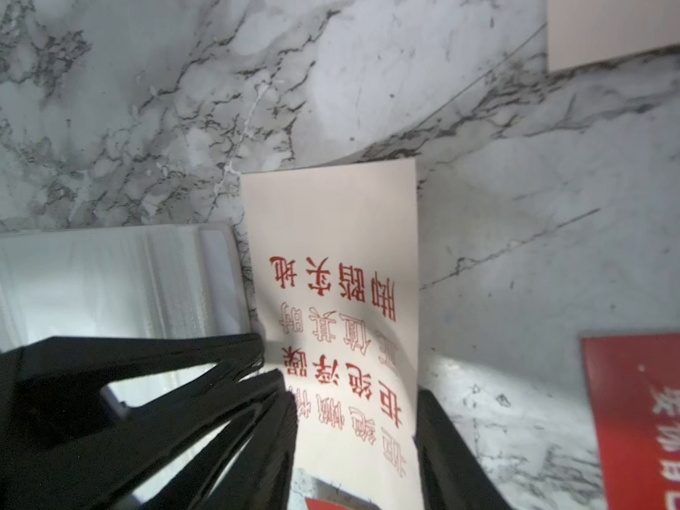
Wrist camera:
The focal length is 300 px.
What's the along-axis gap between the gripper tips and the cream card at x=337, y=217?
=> Approx. 49 millimetres
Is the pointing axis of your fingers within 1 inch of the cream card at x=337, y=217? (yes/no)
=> No
